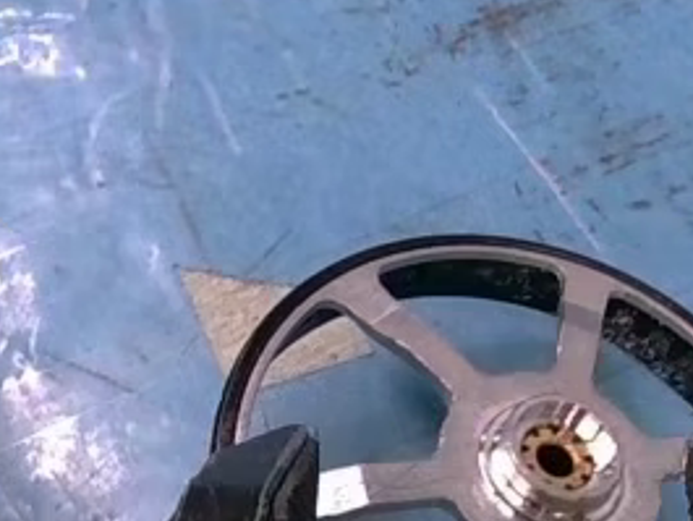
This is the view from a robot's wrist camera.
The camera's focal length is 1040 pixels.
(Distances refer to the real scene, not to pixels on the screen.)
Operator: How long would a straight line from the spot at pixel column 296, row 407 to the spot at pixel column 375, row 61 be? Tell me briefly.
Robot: The distance is about 3.3 inches.
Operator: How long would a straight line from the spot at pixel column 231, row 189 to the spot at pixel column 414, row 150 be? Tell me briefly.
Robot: The distance is about 1.4 inches.
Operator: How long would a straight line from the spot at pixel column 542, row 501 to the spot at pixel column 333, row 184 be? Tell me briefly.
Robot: The distance is about 3.3 inches.
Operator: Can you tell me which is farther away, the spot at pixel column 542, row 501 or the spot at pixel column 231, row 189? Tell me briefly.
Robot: The spot at pixel column 231, row 189 is further away.
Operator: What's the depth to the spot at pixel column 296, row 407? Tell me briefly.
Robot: 6.6 inches.
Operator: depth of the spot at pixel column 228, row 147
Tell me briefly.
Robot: Somewhere near 8.1 inches.
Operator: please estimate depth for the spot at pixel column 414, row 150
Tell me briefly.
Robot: It's roughly 7.9 inches from the lens.
